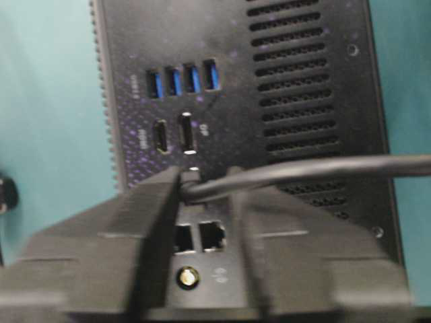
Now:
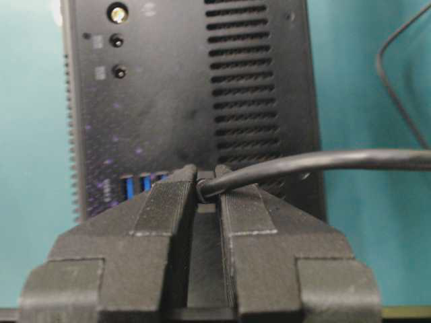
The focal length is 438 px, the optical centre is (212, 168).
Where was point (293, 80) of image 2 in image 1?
out of view
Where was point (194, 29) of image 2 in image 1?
out of view
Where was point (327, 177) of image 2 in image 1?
[393, 97]
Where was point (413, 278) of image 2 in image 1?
out of view
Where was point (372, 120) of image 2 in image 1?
out of view
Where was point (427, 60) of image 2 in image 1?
out of view
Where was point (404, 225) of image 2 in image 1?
out of view
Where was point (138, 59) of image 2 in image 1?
out of view
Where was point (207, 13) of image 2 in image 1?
out of view
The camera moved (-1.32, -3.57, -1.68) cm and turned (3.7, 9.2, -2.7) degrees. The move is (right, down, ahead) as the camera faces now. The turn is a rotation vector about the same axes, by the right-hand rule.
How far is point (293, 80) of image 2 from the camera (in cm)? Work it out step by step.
In image 1: out of view, so can't triangulate
Depth by eye ≈ 20.3 cm
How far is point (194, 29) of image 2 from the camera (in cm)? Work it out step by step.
In image 1: out of view, so can't triangulate
Depth by eye ≈ 20.4 cm
